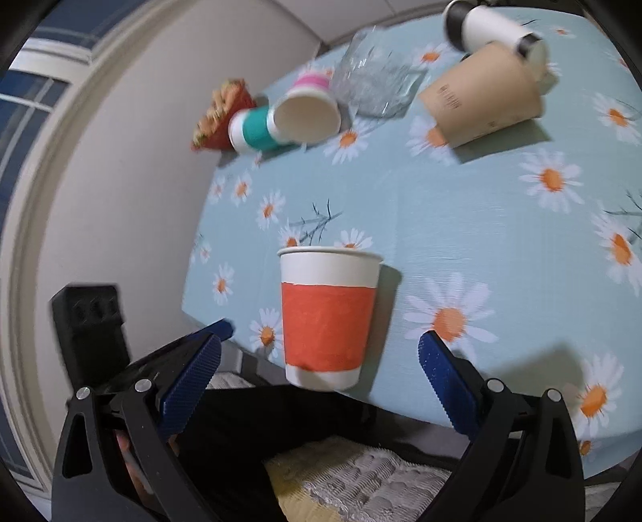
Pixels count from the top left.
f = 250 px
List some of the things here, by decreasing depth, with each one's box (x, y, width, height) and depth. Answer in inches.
teal and white cup: [228, 106, 63, 48]; 11.2 in
pink and white cup: [273, 70, 68, 74]; 9.1 in
orange and white cup: [278, 247, 104, 144]; 5.7 in

